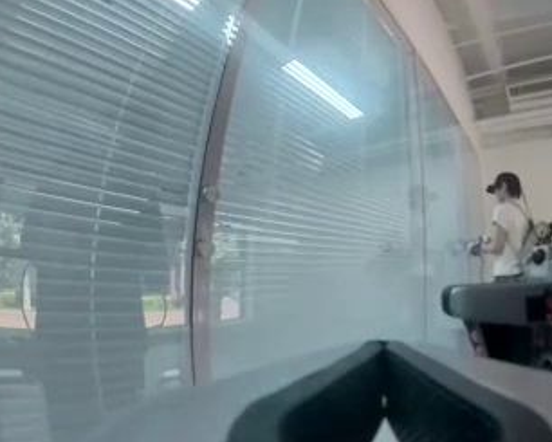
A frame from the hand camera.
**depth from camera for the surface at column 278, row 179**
2.3 feet

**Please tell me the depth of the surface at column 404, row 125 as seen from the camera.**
4.1 feet

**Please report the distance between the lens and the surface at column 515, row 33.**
5.9 feet

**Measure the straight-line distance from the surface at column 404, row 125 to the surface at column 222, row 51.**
3.3 feet

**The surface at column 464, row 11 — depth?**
6.1 feet

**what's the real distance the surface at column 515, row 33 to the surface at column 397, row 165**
8.8 feet

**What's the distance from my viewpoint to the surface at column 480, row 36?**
6.7 feet

